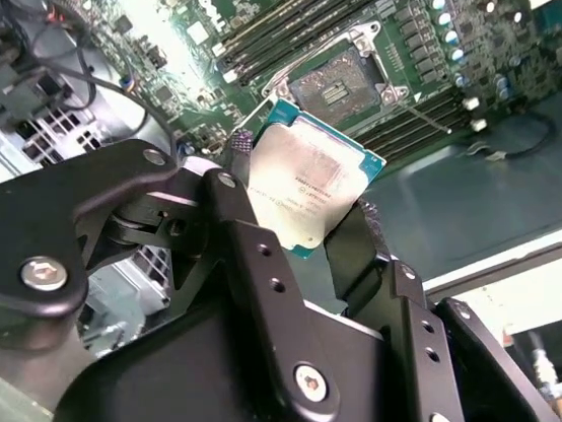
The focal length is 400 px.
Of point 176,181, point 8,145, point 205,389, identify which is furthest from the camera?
point 8,145

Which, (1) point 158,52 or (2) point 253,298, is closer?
(2) point 253,298

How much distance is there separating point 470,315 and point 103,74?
330mm

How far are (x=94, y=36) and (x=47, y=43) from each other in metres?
0.04

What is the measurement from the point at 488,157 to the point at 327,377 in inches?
11.81

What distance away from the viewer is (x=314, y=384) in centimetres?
6.3

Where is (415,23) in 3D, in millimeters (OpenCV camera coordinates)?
(97, -135, 295)

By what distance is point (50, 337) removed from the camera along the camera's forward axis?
60mm

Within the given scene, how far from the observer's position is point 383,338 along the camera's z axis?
0.312ft

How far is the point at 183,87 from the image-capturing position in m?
0.33

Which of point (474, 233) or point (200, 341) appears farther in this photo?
point (474, 233)

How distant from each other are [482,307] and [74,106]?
0.46 metres

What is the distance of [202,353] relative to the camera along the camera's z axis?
65 millimetres

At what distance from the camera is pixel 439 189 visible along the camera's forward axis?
12.66 inches

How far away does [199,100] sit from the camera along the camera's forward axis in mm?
336

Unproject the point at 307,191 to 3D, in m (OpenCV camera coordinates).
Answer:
(0.010, -0.007, 0.146)

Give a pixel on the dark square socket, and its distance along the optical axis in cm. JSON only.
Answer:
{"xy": [340, 79], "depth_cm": 32.2}

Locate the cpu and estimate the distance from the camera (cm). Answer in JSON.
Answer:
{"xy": [306, 180], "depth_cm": 14.3}

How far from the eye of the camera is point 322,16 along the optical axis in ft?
0.97
